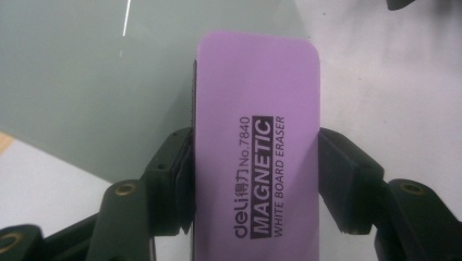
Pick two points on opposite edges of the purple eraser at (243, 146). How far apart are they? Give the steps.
Actual size ≈ 4.2 cm
Edges: (195, 146), (316, 146)
Size in pixels = 316 - 195 = 121 px
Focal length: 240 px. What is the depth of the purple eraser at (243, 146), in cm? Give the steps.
Depth = focal length * actual size / size in pixels = 240 * 4.2 / 121 = 8.3 cm
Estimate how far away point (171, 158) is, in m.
0.072
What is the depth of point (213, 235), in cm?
7.3
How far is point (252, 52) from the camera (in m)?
0.084
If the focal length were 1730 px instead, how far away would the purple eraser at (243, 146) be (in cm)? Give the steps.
Depth = focal length * actual size / size in pixels = 1730 * 4.2 / 121 = 60.0 cm
